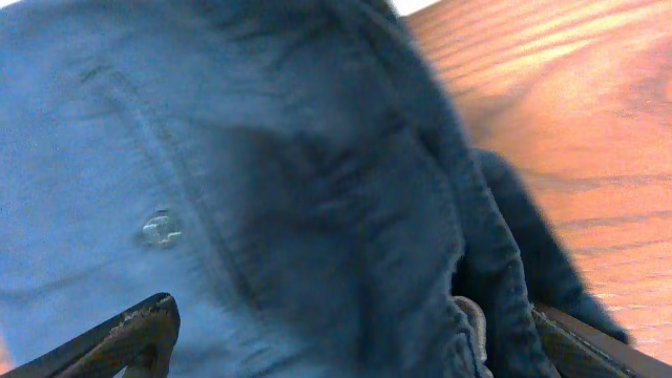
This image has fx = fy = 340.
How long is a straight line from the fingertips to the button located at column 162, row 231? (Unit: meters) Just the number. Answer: 0.088
